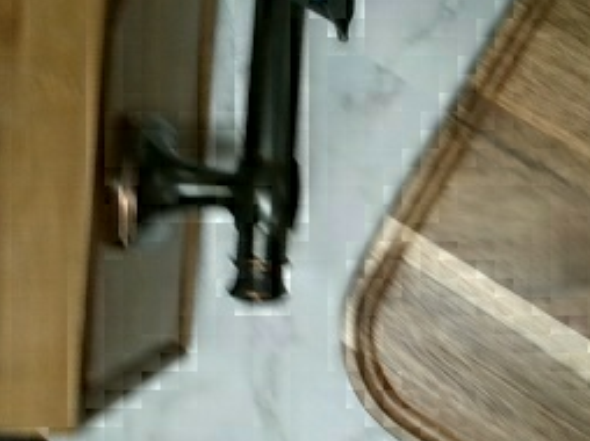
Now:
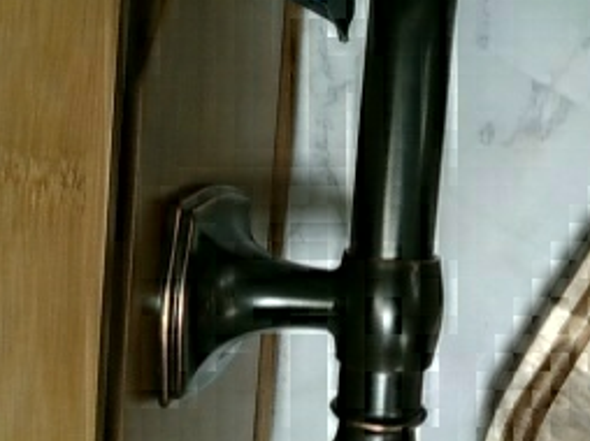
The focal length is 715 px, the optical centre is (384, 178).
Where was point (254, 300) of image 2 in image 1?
[179, 191]
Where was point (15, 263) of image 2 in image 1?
[39, 137]
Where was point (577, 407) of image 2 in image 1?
[405, 288]
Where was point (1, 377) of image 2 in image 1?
[27, 205]
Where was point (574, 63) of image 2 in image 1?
[404, 55]
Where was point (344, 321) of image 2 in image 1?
[238, 199]
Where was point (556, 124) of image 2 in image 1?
[392, 96]
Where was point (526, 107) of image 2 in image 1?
[373, 84]
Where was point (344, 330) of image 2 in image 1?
[239, 208]
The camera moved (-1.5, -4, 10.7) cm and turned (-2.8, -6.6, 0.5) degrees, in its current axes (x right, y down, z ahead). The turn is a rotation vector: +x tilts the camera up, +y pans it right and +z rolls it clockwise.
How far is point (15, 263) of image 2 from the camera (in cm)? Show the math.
Match in image 1: (39, 137)
Lens distortion: small
Corrected for the turn = (39, 137) rotated by (2.8, 6.6, -0.5) degrees = (134, 107)
Parallax in y = 107 − 263 = -156 px
Pixels from centre = 107 − 178 = -71 px
Depth = (focal length × move down − pixels from centre × move ahead) / parallax = (715 × (-4) − (-71) × 10.7) / (-156) = (-2860 − (-759.7)) / (-156) = -2100.3 / (-156) = 13.5 cm
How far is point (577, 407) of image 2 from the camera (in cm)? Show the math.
Match in image 1: (405, 288)
Lens distortion: small
Corrected for the turn = (405, 288) rotated by (2.8, 6.6, -0.5) degrees = (489, 253)
Parallax in y = 253 − 407 = -154 px
Pixels from centre = 253 − 178 = 75 px
Depth = (focal length × move down − pixels from centre × move ahead) / parallax = (715 × (-4) − 75 × 10.7) / (-154) = (-2860 − 802.5) / (-154) = -3662.5 / (-154) = 23.8 cm
